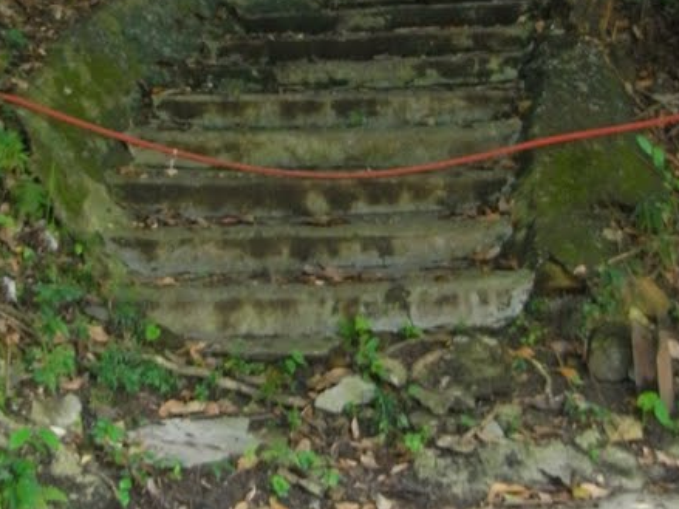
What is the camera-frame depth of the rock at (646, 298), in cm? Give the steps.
Edge pixels: (622, 298), (668, 298)
Real span across the line of sight ≈ 17.7 cm
Span in pixels = 668 - 622 = 46 px
Focal length ≈ 1390 px
Depth = focal length × real span / span in pixels = 1390 × 17.7 / 46 = 534.8 cm
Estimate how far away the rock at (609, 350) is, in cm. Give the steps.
Edge pixels: (609, 323), (609, 385)
Real span across the line of sight ≈ 23.4 cm
Span in pixels = 385 - 323 = 62 px
Depth = focal length × real span / span in pixels = 1390 × 23.4 / 62 = 524.6 cm
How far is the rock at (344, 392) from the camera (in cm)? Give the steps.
Edge pixels: (315, 407), (374, 383)
Real span across the line of sight ≈ 23.5 cm
Span in pixels = √((374 - 315)² + (407 - 383)²) = 64 px
Depth = focal length × real span / span in pixels = 1390 × 23.5 / 64 = 510.4 cm
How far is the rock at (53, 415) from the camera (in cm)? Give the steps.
Edge pixels: (30, 416), (82, 416)
Real span across the line of sight ≈ 18.0 cm
Span in pixels = 82 - 30 = 52 px
Depth = focal length × real span / span in pixels = 1390 × 18.0 / 52 = 481.2 cm
